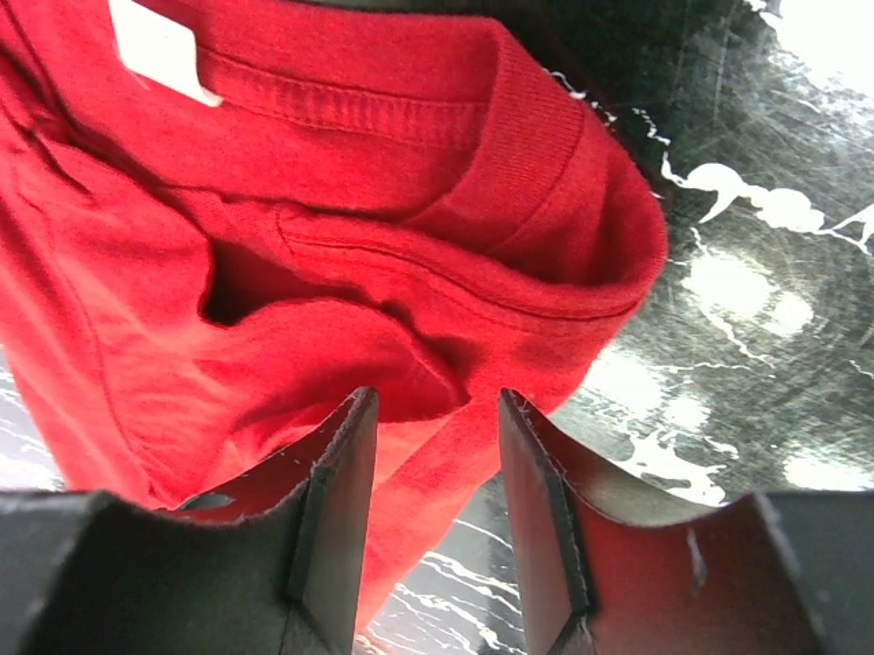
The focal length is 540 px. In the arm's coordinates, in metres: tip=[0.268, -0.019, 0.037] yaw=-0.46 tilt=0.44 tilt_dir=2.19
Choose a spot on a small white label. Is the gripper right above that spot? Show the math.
Small white label: pixel (164, 52)
Going straight down, the gripper lands at: (457, 366)
Offset right in the picture ≈ -0.076 m
Offset up in the picture ≈ 0.082 m
Picture right, in the arm's axes = (cos(yaw), sin(yaw)) = (cos(-0.46), sin(-0.46)) = (0.896, -0.444)
Picture up, in the arm's axes = (-sin(yaw), cos(yaw)) = (0.444, 0.896)
Move = offset right × picture right + offset up × picture up = -0.076 × (0.896, -0.444) + 0.082 × (0.444, 0.896) = (-0.032, 0.107) m
Target = tip + move = (0.268, -0.019) + (-0.032, 0.107) = (0.236, 0.088) m
Distance to move = √((-0.032)² + 0.107²) = 0.112 m
Lined up (within 0.02 m)? 0.112 ≥ 0.02, so no
